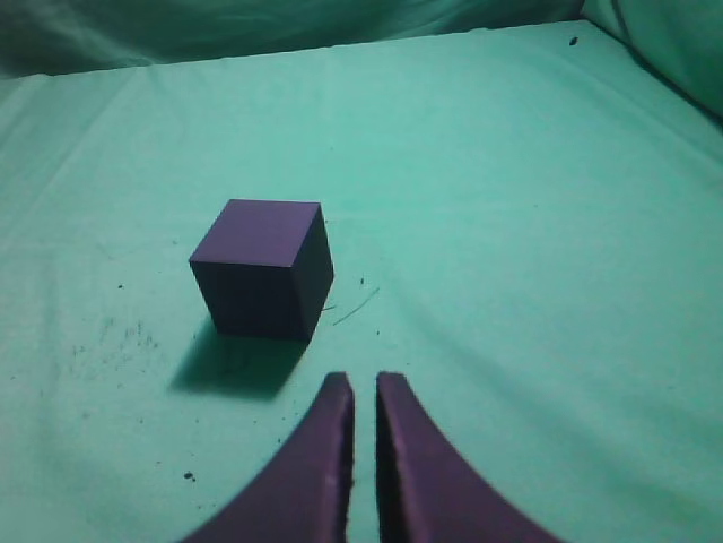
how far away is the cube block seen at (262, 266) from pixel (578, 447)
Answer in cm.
16.8

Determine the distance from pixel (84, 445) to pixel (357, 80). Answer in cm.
42.9

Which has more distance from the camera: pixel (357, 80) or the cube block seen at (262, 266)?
pixel (357, 80)

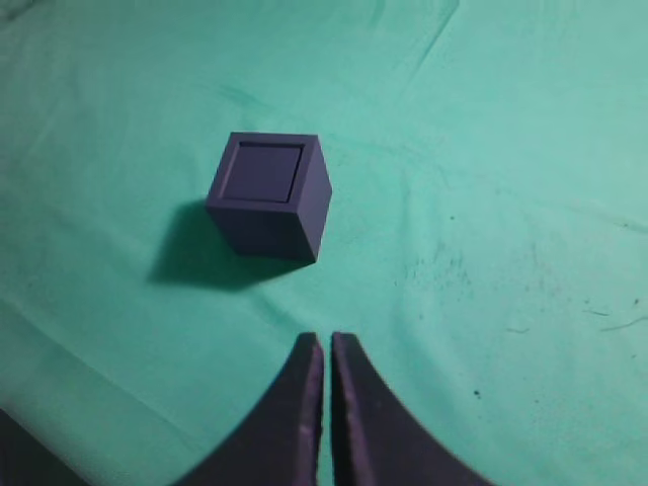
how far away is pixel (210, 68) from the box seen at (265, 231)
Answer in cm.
31.0

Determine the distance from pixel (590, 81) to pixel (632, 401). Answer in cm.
31.7

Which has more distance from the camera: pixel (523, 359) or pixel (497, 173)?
pixel (497, 173)

